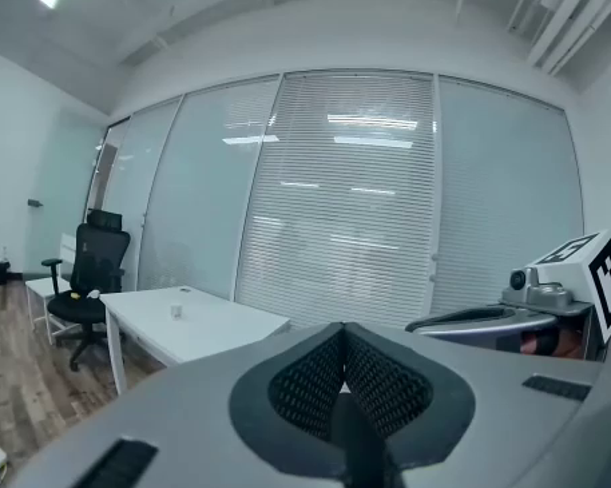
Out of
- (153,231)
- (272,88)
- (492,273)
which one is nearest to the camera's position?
(492,273)

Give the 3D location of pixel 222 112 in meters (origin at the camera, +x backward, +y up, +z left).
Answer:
(-1.375, 1.001, 0.681)

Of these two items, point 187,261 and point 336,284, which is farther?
point 187,261

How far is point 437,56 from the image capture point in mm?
861

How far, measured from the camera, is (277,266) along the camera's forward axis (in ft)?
3.75

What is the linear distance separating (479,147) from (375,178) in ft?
2.13

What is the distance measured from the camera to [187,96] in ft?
5.12

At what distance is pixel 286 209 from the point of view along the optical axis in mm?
1143

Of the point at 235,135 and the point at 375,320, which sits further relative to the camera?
the point at 235,135

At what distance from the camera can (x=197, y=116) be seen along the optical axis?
4.830 feet

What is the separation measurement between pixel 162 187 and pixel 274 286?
130.0cm

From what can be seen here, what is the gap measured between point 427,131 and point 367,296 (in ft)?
3.20

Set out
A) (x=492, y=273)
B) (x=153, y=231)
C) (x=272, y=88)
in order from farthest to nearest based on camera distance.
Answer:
(x=153, y=231) → (x=272, y=88) → (x=492, y=273)

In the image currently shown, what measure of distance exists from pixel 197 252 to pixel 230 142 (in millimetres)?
789

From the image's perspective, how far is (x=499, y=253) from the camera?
0.76 m

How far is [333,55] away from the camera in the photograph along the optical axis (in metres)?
1.10

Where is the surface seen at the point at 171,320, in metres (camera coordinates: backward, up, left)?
(-0.809, -0.334, 0.588)

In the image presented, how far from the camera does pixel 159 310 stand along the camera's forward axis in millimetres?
860

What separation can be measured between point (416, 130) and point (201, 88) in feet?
6.05

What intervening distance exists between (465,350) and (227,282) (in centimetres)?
131.7

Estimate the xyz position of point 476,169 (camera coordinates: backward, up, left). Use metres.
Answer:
(-0.805, 0.398, -0.911)

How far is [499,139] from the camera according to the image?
29.52 inches

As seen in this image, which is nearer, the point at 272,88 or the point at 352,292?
the point at 352,292
